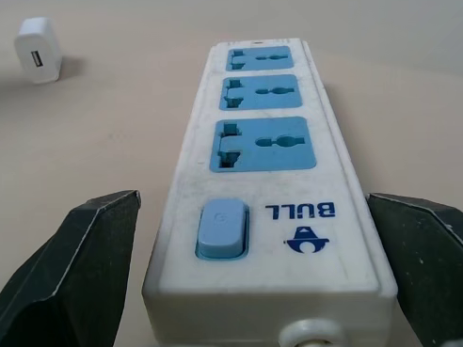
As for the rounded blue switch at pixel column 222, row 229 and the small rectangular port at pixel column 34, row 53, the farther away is the small rectangular port.
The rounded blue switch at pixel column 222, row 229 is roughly 1 centimeter across.
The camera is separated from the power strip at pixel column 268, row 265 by 8 centimeters.
